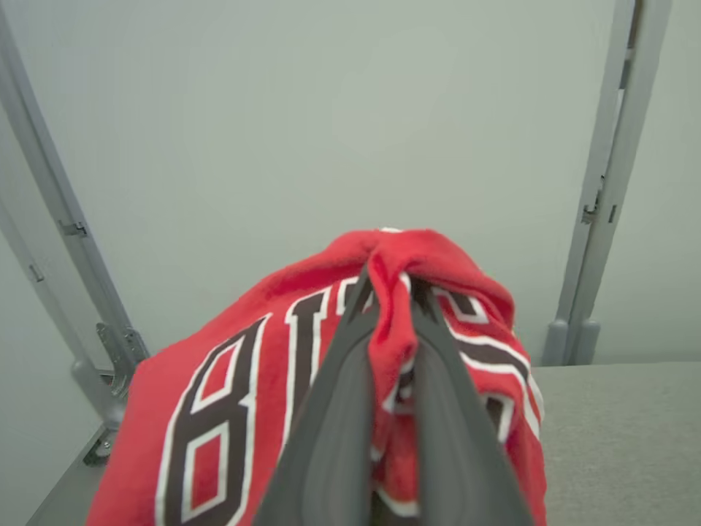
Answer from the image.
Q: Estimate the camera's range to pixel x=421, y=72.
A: About 54.3 cm.
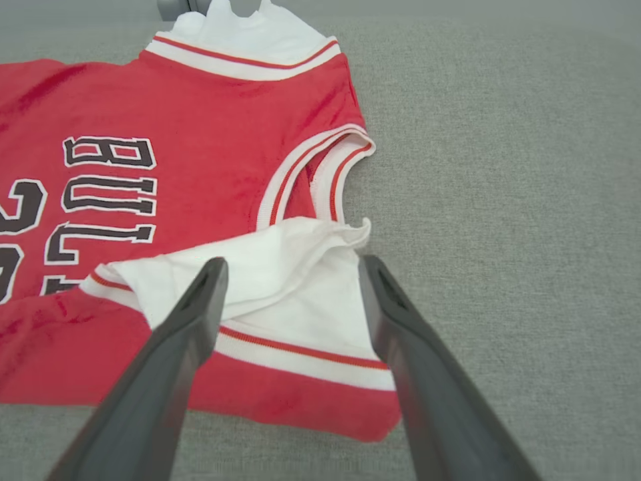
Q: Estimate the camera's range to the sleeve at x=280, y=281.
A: About 16.5 cm.
